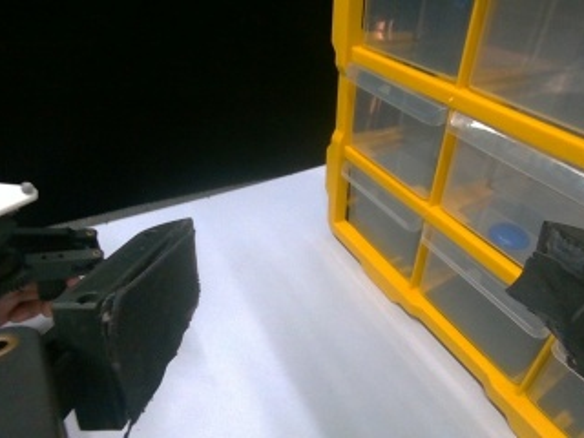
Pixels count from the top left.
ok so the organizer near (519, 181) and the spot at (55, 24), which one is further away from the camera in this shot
the spot at (55, 24)
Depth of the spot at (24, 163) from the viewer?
about 48.6cm
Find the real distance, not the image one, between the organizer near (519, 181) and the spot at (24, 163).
about 51.8cm
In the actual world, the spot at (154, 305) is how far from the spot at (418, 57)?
about 27.8cm
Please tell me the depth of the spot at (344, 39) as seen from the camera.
about 34.1cm
